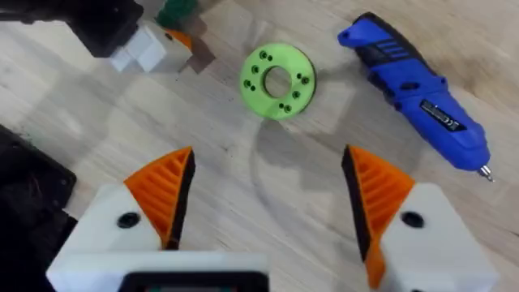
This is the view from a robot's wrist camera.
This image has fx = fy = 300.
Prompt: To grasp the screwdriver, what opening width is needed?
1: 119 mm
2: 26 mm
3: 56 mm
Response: 3: 56 mm

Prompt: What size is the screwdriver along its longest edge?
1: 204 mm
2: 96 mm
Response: 1: 204 mm

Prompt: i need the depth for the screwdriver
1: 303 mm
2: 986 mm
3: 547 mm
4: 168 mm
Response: 1: 303 mm

